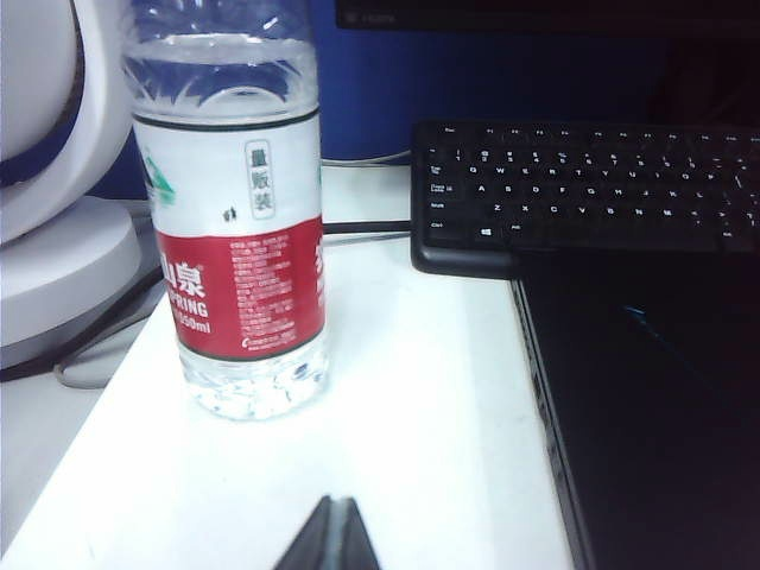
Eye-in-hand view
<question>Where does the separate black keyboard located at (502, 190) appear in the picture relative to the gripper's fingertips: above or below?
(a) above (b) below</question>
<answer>(a) above</answer>
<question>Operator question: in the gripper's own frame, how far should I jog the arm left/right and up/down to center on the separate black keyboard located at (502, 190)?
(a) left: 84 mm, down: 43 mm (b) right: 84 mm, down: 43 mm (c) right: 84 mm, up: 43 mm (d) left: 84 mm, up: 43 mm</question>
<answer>(b) right: 84 mm, down: 43 mm</answer>
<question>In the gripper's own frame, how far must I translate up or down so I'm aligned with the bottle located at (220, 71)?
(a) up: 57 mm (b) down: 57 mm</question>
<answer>(a) up: 57 mm</answer>
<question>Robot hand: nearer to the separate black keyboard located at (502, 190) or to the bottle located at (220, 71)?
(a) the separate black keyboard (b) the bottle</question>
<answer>(b) the bottle</answer>
